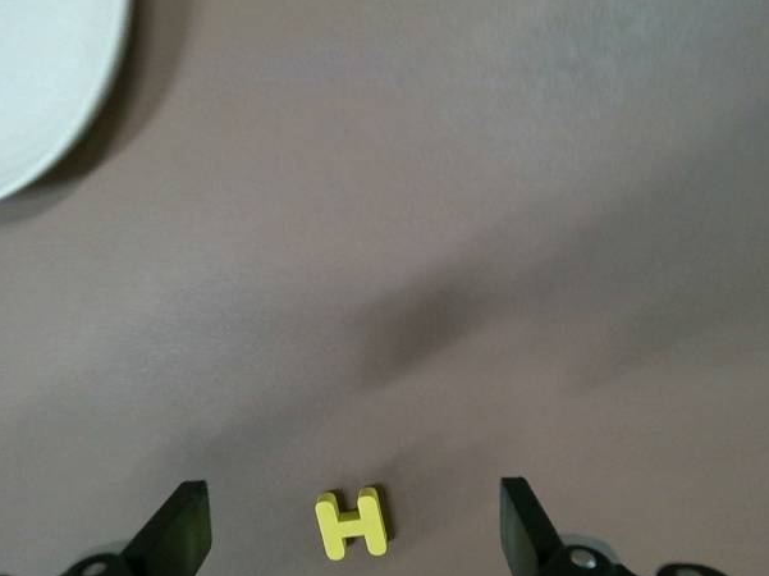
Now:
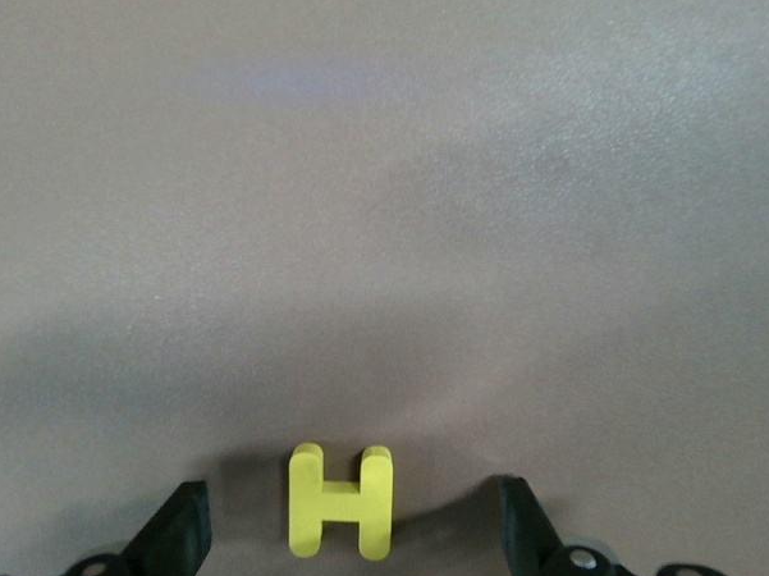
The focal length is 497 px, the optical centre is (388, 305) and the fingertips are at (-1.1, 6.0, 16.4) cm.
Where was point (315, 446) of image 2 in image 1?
[330, 494]
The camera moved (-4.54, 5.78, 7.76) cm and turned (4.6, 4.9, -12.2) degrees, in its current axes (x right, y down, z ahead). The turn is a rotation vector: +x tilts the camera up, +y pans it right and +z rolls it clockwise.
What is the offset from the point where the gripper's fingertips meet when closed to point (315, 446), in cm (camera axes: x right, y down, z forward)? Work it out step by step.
Same point in image 1: (330, 494)
Lens distortion: small
Without the rotation = (330, 494) rotated by (-4.6, -4.9, 12.2) degrees = (239, 522)
Parallax in x = 239 − 315 = -76 px
Pixels from centre = 239 − 388 = -149 px
Depth = (focal length × move right − pixels from centre × move ahead) / parallax = (497 × (-4.54) − (-149) × 7.76) / (-76) = (-2256.38 − (-1156.24)) / (-76) = -1100.14 / (-76) = 14.5 cm
Right of the camera = (x − centre x) × depth / focal length = (315 − 388) × 14.5 / 497 = -2.1 cm
Down from the camera = (y − centre y) × depth / focal length = (446 − 305) × 14.5 / 497 = 4.1 cm
Offset = (right, down, depth) − fingertips = (-2.1, 4.1, 14.5) − (-1.1, 6.0, 16.4) = (-1.0, -1.9, -1.9) cm
Would closing now pinch that exact spot? no
